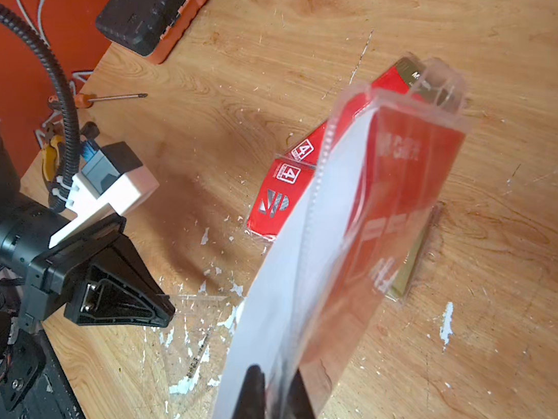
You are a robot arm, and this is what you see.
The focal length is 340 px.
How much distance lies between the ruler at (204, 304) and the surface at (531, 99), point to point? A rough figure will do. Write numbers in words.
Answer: thirty-five centimetres
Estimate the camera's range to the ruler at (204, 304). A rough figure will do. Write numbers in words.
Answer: thirty-seven centimetres
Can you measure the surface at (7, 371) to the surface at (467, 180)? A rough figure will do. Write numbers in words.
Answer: sixty-one centimetres
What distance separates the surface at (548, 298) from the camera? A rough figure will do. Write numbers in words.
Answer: twenty-four centimetres
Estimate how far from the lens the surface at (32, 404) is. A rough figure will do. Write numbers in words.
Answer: forty-four centimetres
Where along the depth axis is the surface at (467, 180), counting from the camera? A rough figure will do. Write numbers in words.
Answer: twenty-nine centimetres
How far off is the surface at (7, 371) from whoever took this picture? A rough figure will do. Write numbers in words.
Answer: forty-eight centimetres
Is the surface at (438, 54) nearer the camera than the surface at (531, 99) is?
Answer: no
